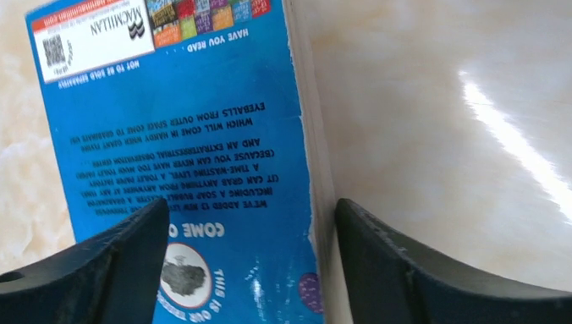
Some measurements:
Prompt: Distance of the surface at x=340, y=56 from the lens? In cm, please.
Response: about 14.4 centimetres

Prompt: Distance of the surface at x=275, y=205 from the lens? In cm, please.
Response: about 13.4 centimetres

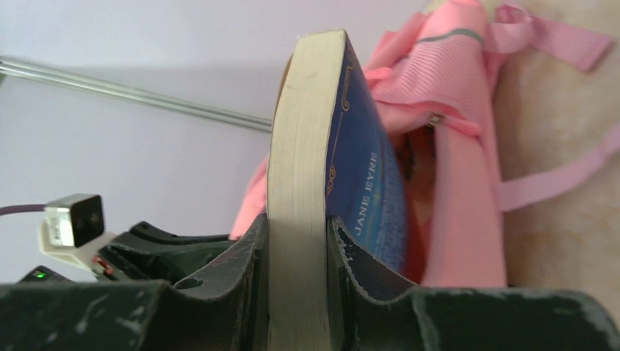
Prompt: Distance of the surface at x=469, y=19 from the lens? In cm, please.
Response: about 30.5 centimetres

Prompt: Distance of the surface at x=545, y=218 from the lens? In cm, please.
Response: about 26.9 centimetres

